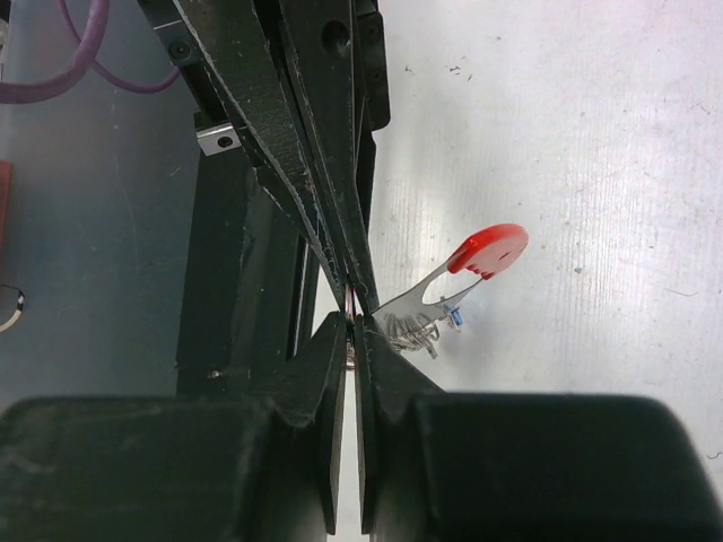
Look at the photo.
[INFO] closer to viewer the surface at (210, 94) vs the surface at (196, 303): the surface at (210, 94)
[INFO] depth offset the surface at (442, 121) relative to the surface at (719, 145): 8 centimetres
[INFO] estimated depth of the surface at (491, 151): 37 centimetres
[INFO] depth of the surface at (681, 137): 32 centimetres
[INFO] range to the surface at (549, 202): 35 centimetres
